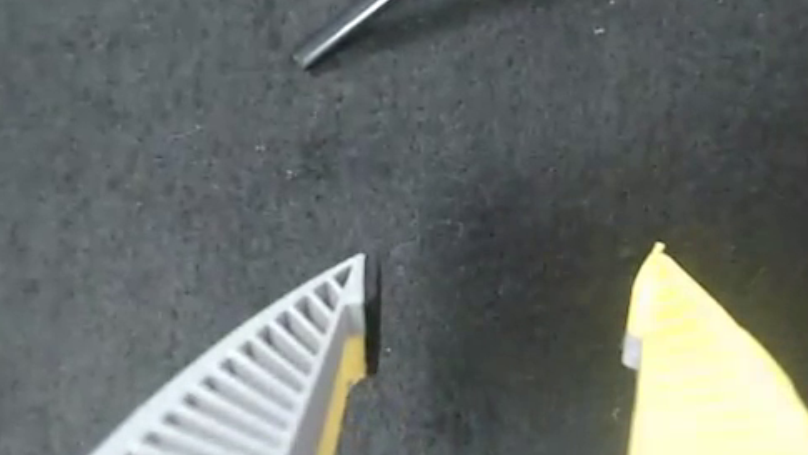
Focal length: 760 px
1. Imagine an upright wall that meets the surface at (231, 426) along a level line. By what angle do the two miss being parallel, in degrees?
24 deg.
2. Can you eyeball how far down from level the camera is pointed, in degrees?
86 deg.
